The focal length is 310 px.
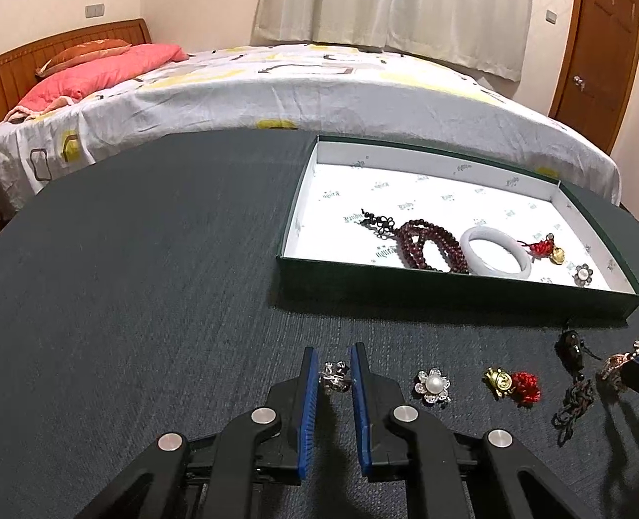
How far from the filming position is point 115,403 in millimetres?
132

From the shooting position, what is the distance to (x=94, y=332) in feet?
0.545

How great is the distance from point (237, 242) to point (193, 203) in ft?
0.290

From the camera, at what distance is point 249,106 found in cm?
51.7

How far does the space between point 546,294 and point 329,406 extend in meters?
0.161

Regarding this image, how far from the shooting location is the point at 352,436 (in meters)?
0.131

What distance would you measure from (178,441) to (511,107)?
72.4cm

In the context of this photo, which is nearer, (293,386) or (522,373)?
(293,386)

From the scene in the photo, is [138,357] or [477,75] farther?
[477,75]

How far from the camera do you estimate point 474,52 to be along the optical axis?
1.366 m

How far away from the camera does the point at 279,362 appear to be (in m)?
0.162

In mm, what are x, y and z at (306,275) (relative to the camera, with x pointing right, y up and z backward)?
(-7, -9, -178)

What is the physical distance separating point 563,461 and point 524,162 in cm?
57.8

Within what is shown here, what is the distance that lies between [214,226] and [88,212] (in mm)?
183

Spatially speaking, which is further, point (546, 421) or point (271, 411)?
point (546, 421)

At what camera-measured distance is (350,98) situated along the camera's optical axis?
49.8 centimetres

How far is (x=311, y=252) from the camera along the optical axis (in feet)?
0.747

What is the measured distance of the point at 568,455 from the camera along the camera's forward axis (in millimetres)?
107

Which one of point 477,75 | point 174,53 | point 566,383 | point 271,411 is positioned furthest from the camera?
point 477,75

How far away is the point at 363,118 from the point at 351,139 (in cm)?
22.5

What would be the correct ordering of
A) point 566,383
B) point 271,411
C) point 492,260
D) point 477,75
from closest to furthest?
point 271,411 → point 566,383 → point 492,260 → point 477,75

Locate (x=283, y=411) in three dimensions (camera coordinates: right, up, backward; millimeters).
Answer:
(-11, -44, -81)

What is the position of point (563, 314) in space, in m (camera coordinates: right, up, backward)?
(0.190, -0.039, -0.181)
